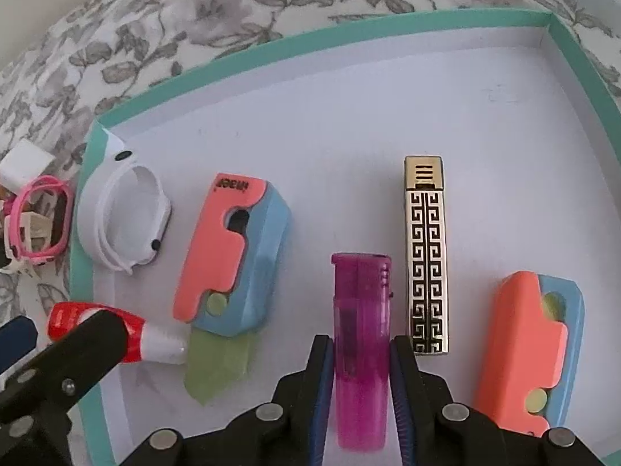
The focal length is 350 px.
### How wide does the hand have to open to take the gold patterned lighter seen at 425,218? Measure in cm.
Roughly 1.5cm.

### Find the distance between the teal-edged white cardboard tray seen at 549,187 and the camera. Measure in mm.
Roughly 151mm.

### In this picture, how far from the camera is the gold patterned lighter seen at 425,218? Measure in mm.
Roughly 133mm.

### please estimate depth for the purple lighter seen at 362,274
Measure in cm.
Roughly 12.0cm.

